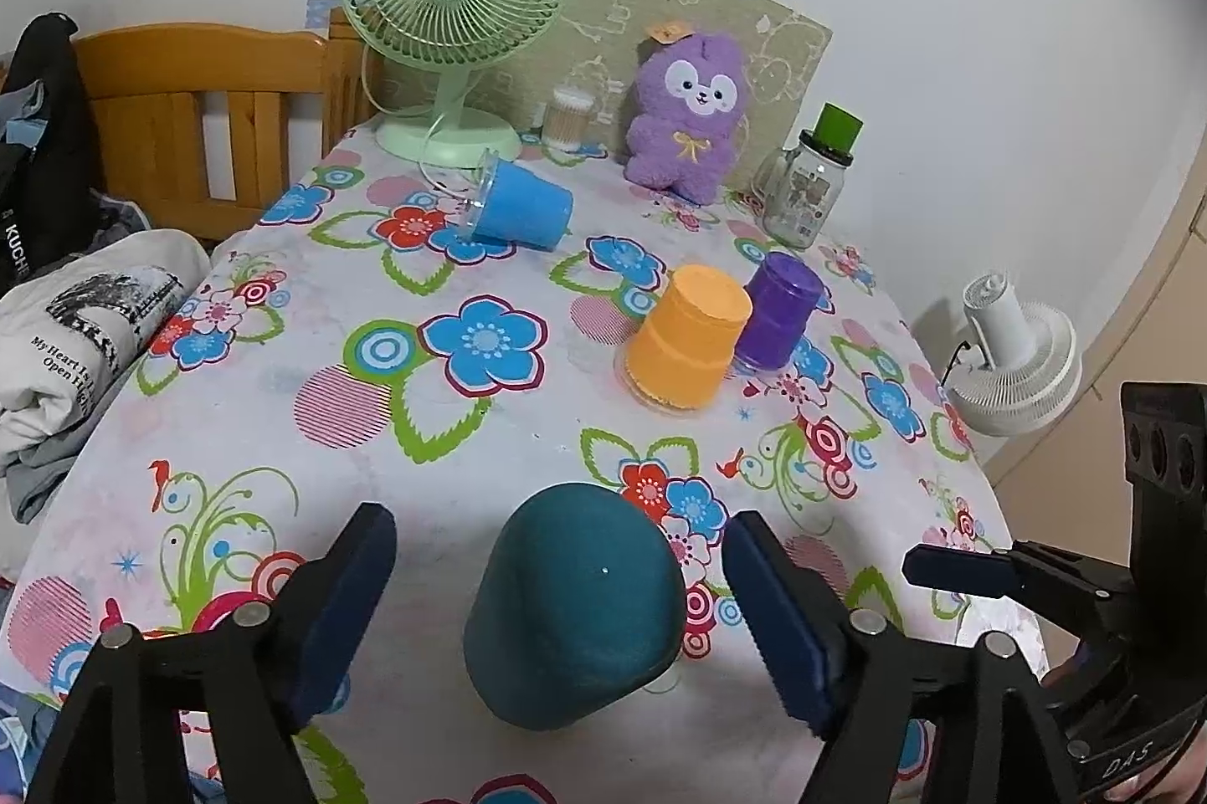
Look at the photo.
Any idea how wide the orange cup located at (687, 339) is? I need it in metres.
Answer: 0.060 metres
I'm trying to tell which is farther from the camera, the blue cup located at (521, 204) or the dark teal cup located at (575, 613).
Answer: the blue cup
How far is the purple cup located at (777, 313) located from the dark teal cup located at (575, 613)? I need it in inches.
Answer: 11.9 inches
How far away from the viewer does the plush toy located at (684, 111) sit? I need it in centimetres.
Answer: 53.0 centimetres
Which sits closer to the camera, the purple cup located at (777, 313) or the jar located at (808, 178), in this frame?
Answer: the purple cup
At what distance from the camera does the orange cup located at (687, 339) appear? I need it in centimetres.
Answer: 29.5 centimetres
